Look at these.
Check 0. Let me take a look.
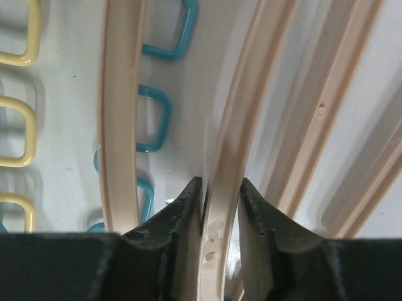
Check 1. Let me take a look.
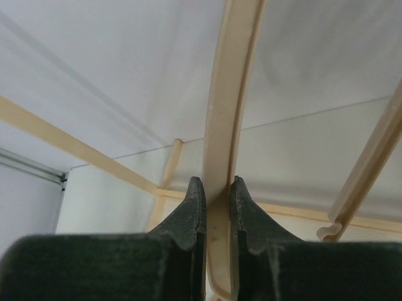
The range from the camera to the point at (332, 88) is 482 mm.
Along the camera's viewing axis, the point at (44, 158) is 762 mm out.
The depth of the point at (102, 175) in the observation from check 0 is 126 mm.
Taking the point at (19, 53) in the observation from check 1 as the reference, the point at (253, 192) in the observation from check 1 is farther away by 122 mm.
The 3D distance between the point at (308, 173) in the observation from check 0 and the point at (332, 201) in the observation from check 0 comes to 27 mm.
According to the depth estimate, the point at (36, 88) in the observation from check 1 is 499 mm from the camera.
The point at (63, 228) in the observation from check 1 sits 742 mm from the camera.
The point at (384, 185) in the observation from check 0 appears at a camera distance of 157 mm.
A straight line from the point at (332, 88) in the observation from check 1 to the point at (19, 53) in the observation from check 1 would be 518 mm long.
